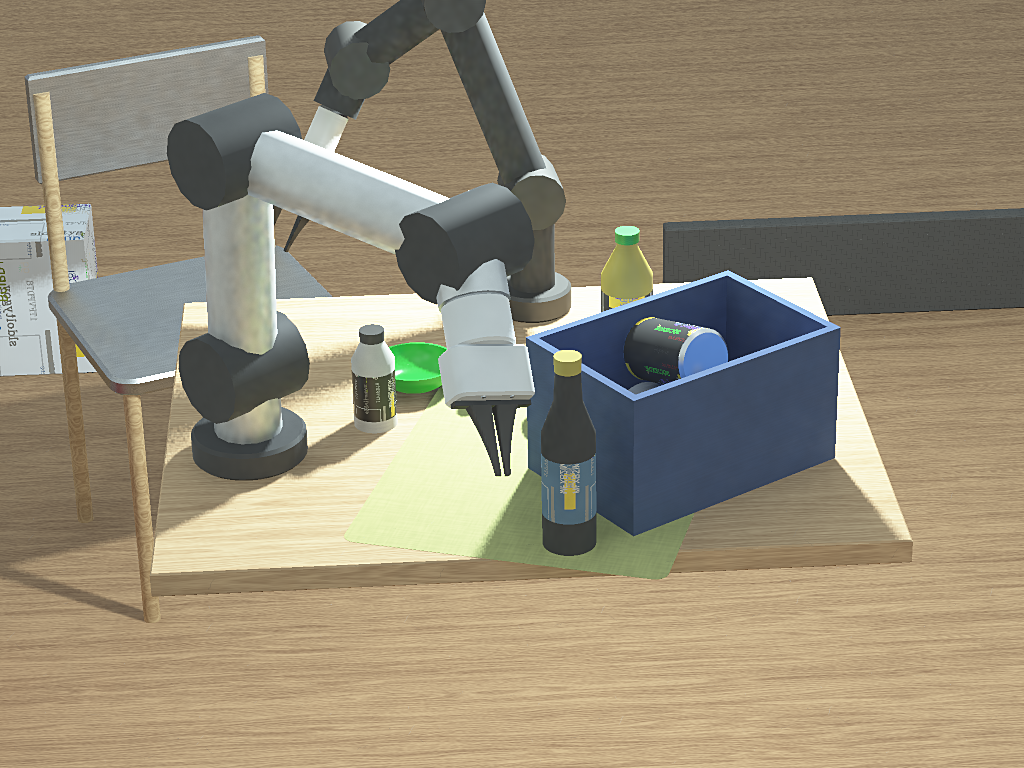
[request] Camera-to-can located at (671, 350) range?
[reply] 9.9 feet
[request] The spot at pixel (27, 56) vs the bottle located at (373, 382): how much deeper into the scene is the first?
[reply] 12.6 feet
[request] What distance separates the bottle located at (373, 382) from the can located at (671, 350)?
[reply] 1.2 feet
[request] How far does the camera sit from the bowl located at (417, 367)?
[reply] 10.9 feet
